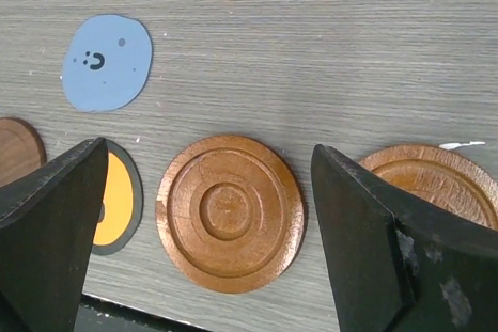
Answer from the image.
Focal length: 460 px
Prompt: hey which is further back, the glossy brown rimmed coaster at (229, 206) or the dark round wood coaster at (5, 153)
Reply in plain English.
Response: Comparing the glossy brown rimmed coaster at (229, 206) with the dark round wood coaster at (5, 153), the object at greater depth is the dark round wood coaster.

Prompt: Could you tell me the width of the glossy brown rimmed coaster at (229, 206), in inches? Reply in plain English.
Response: The width across the glossy brown rimmed coaster at (229, 206) works out to 4.3 in.

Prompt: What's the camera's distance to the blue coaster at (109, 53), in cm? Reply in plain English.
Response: The estimated depth of the blue coaster at (109, 53) from the camera is 38.2 cm.

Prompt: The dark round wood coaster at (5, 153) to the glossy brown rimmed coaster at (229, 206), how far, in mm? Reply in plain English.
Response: Going straight from the dark round wood coaster at (5, 153) to the glossy brown rimmed coaster at (229, 206) covers 211 mm.

